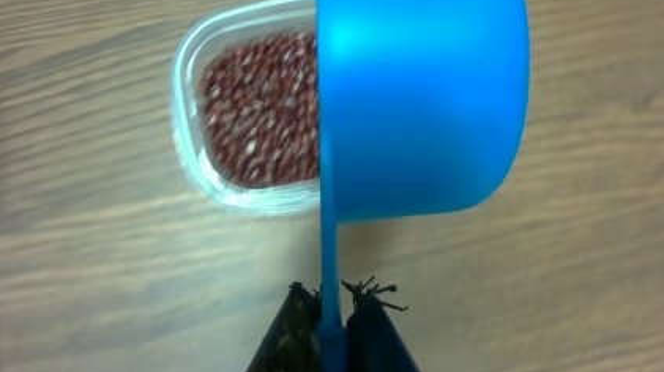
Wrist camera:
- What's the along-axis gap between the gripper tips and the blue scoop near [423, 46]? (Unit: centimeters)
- 2 cm
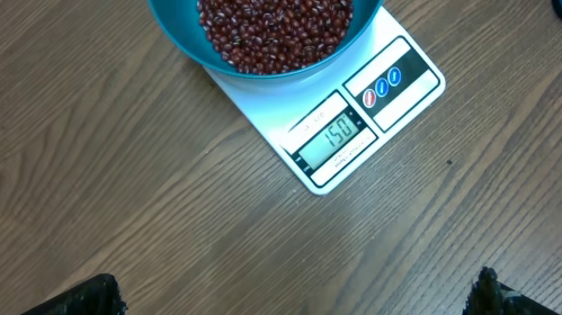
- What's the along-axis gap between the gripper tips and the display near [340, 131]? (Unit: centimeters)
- 23 cm
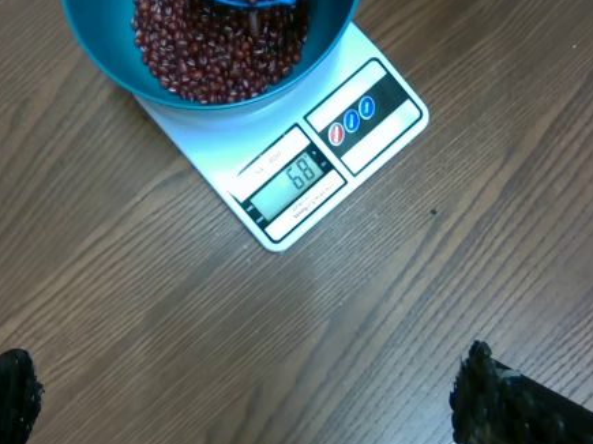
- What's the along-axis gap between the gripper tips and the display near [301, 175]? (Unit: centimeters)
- 22 cm
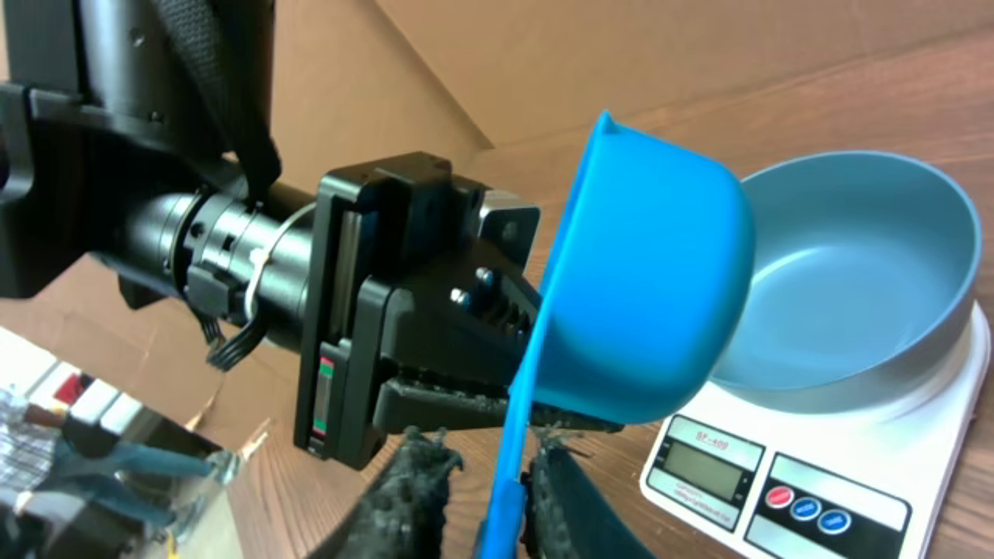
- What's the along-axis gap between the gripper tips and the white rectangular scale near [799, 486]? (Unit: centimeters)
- 14 cm
